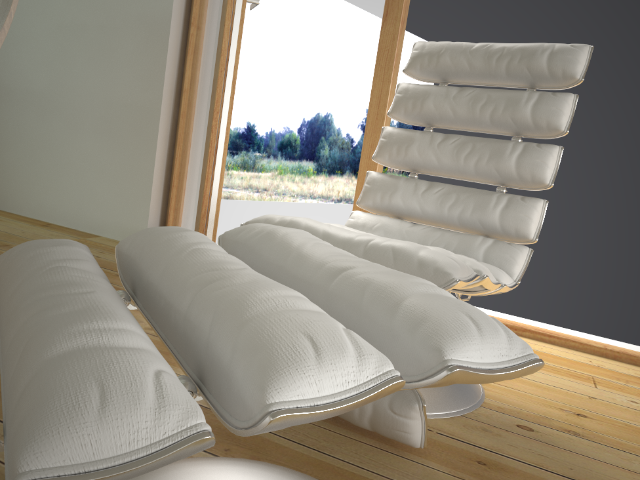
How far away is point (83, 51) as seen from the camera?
108 inches

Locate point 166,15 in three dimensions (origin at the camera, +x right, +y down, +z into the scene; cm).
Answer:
(-68, -100, 254)

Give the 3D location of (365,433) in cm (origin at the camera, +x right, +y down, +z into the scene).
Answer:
(9, 40, 122)

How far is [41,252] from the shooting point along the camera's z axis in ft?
2.26

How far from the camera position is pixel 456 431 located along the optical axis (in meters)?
1.29

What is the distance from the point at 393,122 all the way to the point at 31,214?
76.3 inches

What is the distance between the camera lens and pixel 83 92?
2.77 metres

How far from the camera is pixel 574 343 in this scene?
2.07 metres

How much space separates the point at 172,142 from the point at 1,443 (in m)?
2.36

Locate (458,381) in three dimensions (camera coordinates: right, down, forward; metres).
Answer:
(0.12, 0.12, 0.51)

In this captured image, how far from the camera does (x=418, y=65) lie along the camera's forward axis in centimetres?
188

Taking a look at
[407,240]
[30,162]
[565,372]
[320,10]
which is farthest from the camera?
[320,10]

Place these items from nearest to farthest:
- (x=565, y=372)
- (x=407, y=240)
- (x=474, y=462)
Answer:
(x=474, y=462) → (x=407, y=240) → (x=565, y=372)

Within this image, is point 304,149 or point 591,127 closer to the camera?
point 591,127

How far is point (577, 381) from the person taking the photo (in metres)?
1.74

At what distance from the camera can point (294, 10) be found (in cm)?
2036

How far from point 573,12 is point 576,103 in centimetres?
60

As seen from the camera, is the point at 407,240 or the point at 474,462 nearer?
the point at 474,462

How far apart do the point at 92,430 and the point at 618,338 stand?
2052 millimetres

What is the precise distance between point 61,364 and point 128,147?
243 centimetres

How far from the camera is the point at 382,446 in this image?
1172 millimetres

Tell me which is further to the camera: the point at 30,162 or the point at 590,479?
the point at 30,162

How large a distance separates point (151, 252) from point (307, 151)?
22.0 metres
